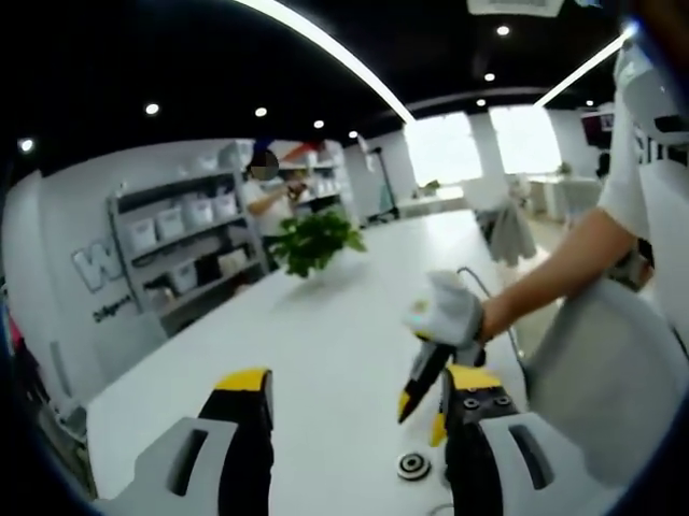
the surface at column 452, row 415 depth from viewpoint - 7 centimetres
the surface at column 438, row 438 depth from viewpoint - 19 centimetres
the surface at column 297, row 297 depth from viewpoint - 87 centimetres
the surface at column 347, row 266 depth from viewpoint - 108 centimetres
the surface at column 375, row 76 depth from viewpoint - 216 centimetres
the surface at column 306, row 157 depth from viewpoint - 334 centimetres
